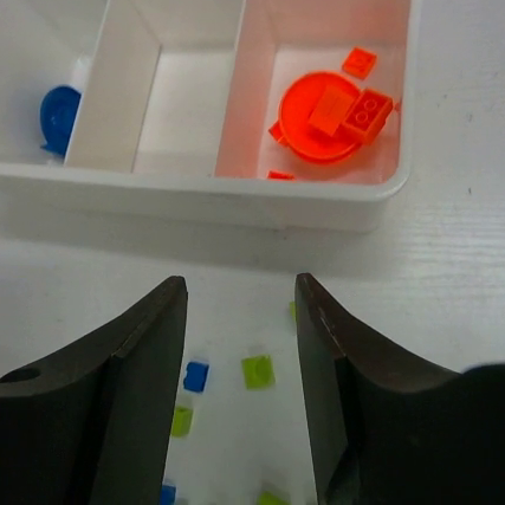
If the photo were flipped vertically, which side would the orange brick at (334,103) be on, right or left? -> Right
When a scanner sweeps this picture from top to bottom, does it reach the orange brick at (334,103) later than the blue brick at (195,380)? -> No
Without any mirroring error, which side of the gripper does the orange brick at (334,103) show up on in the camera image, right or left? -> Right
